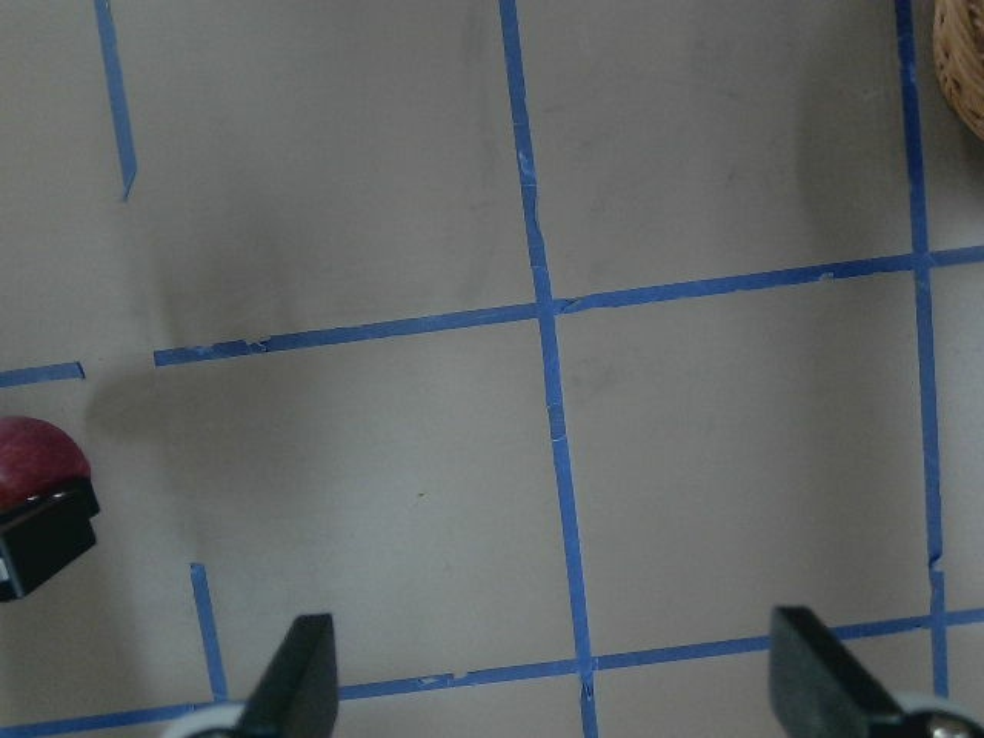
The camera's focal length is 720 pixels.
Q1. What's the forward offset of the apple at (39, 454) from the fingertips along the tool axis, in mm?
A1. 221 millimetres.

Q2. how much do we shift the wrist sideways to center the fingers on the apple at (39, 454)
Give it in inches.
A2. Left by 10.1 inches.

